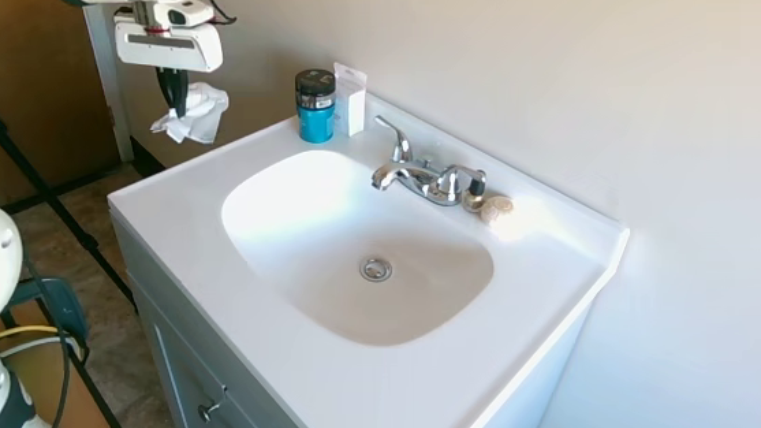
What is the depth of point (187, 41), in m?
0.882
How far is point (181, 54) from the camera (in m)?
0.895
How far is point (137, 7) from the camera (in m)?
0.854
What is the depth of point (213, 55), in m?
0.886
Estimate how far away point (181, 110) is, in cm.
96.7
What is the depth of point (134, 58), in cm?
93.8
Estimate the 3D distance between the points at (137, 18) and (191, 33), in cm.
9.5
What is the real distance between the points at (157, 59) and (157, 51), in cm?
1.5
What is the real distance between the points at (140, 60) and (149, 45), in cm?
4.0
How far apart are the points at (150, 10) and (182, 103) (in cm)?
17.8
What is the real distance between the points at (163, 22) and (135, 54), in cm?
11.2
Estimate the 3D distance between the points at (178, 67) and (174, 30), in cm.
6.9
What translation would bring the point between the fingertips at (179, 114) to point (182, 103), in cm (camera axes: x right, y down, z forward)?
1.0, -1.8, -1.6
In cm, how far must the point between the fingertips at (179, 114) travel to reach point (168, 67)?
9.2
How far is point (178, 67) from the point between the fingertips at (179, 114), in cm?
10.4
